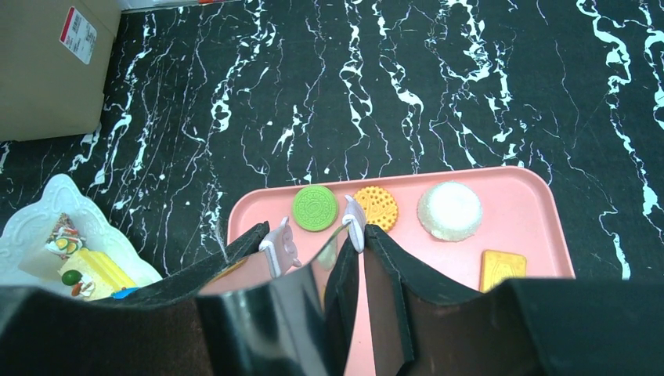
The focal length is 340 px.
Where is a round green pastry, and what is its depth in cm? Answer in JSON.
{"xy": [314, 203], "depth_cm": 33.0}
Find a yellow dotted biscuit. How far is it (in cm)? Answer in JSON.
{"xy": [377, 201], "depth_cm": 32.5}
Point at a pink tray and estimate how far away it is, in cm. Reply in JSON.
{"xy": [519, 230], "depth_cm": 30.8}
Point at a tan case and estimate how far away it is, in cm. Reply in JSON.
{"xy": [52, 85], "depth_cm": 34.5}
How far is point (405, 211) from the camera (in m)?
0.328
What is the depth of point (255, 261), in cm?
11.5
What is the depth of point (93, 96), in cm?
40.1
